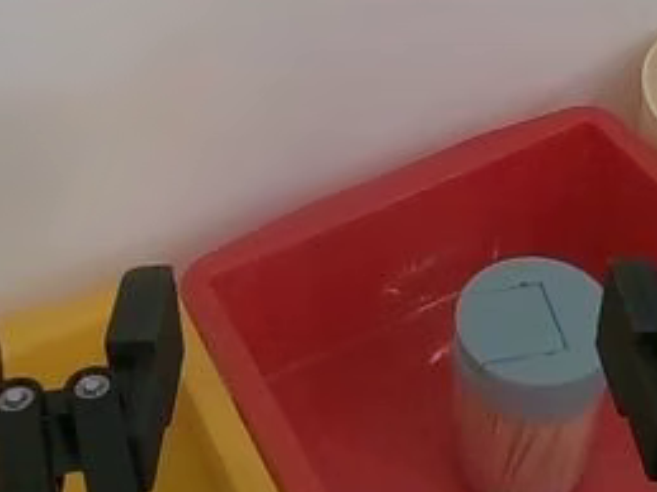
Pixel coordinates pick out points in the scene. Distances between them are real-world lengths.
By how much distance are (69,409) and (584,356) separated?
0.18 meters

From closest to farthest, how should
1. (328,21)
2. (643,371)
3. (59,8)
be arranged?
(643,371) < (59,8) < (328,21)

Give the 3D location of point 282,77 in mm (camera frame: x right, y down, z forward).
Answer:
(-16, -59, 348)

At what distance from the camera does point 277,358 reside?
0.39 m

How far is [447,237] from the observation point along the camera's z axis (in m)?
0.40

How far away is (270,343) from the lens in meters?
0.39

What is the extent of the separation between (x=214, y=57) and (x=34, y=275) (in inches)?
3.84

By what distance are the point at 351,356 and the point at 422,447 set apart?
48 millimetres

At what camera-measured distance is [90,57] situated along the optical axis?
1.011 feet

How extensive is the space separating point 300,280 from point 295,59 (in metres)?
0.08

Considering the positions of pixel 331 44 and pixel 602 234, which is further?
pixel 602 234

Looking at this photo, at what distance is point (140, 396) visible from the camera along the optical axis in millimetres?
156

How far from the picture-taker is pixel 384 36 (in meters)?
0.36

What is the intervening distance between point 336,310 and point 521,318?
0.331ft

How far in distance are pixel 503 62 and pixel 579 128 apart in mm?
40

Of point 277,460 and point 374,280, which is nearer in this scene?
point 277,460

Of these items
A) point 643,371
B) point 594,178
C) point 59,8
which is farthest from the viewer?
point 594,178

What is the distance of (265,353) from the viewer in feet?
1.27

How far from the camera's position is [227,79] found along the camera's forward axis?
0.34 m

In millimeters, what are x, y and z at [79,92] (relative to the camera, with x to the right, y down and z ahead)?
(-77, -48, 314)

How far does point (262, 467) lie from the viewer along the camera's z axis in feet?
1.00

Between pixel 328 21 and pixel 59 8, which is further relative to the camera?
pixel 328 21

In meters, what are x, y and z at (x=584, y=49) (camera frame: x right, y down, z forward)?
(0.108, -0.083, 0.411)
